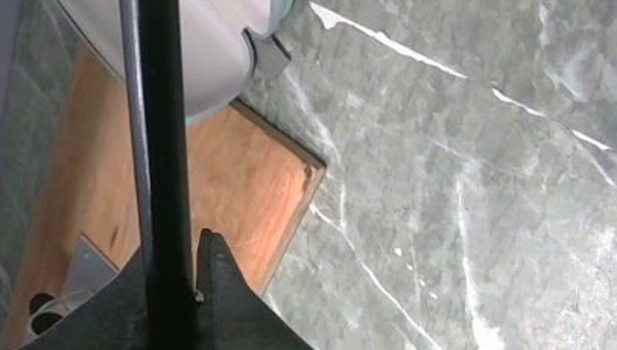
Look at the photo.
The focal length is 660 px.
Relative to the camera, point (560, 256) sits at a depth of 32.7 centimetres.
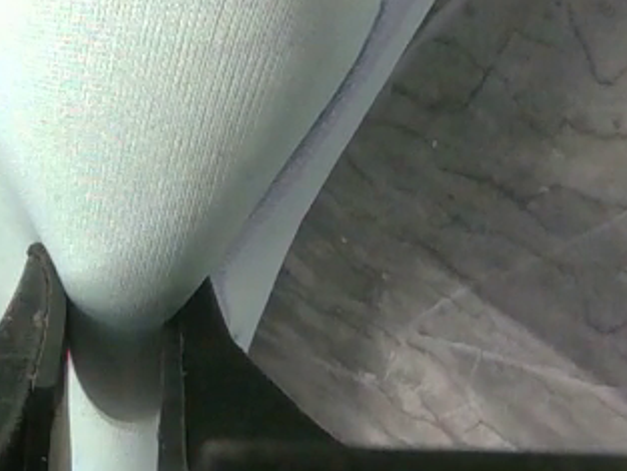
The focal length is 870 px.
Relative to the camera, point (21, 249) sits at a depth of 14.4 centimetres.
